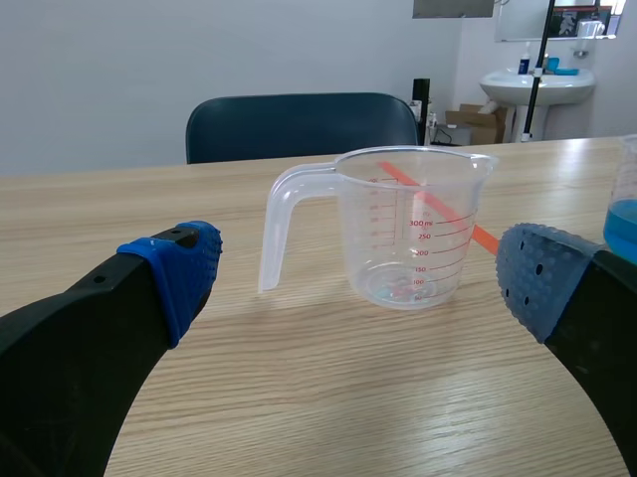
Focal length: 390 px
1. Given point (395, 116) and the desk located at (300, 397), return the one closer to the camera. Reply in plain English.
Point (395, 116) and the desk located at (300, 397) differ in depth, and the closer of them is the desk located at (300, 397).
2. Point (427, 204) nearer to the lens than point (413, 79)?
yes
3. Which one is more in the foreground, point (149, 39) or point (578, 407)? Reply in plain English.
In this photo, of point (149, 39) and point (578, 407), the one closer to the camera is point (578, 407).
